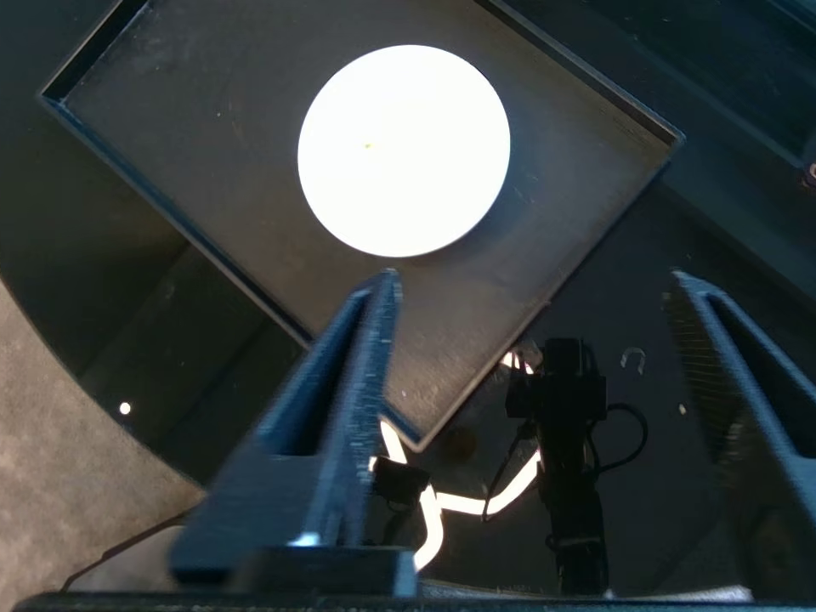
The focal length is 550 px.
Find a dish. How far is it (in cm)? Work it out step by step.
Location: (405, 151)
Edge pixels: (297, 151), (509, 151)
Apparent size = 509 - 297 = 212 px
True size ~ 12.3 cm
Distance from the camera = focal length * true size / apparent size = 550 * 12.3 / 212 = 31.9 cm
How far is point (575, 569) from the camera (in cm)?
33.0
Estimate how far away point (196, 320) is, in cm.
37.1
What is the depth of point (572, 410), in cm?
34.1
